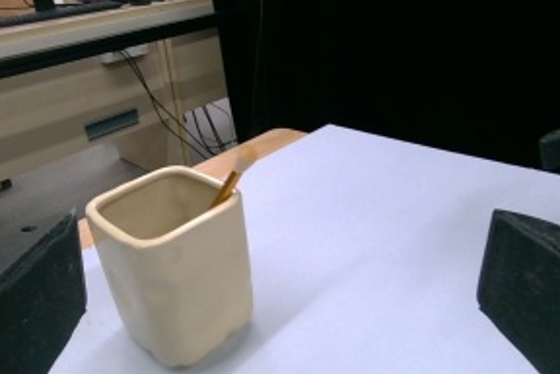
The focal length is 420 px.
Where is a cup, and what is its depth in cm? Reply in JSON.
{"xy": [170, 242], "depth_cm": 22.9}
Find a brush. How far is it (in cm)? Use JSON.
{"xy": [247, 154], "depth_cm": 24.8}
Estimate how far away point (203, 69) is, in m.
1.705
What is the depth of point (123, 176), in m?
2.014
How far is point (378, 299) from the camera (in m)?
0.319
